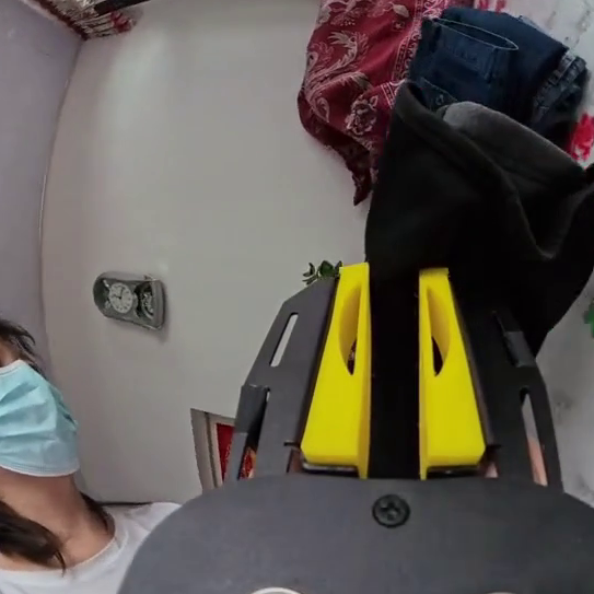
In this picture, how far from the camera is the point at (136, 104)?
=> The estimated depth of the point at (136, 104) from the camera is 1538 mm.
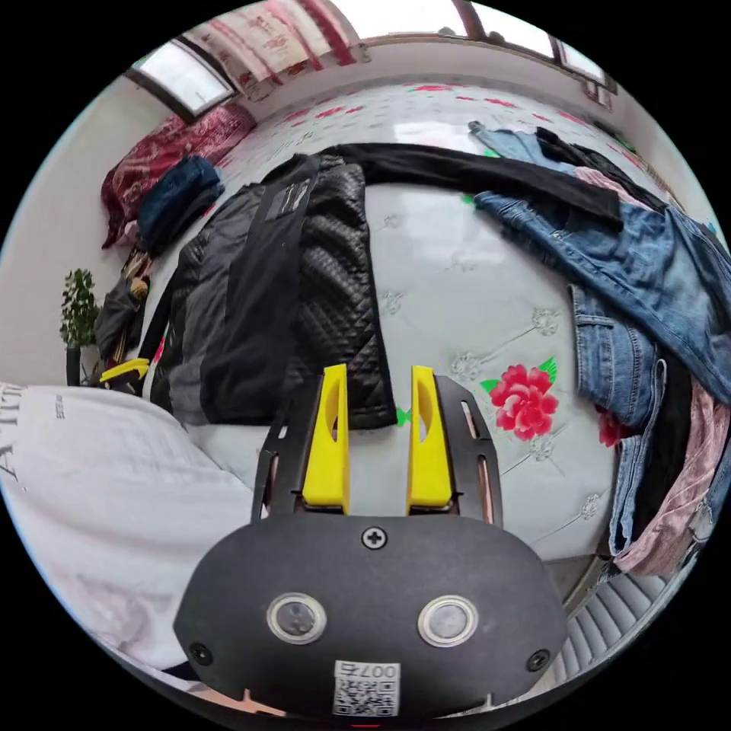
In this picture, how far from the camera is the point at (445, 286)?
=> The estimated depth of the point at (445, 286) from the camera is 224 mm.
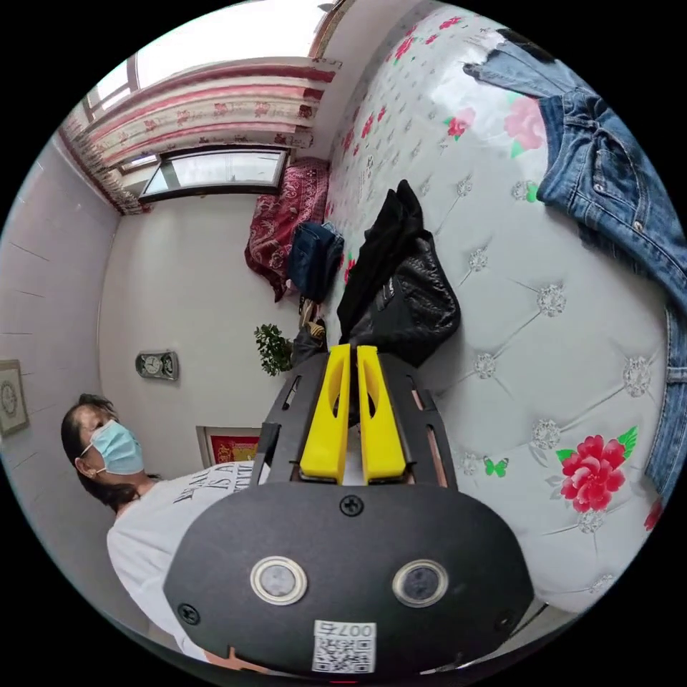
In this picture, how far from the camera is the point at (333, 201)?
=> The estimated depth of the point at (333, 201) from the camera is 1119 mm.
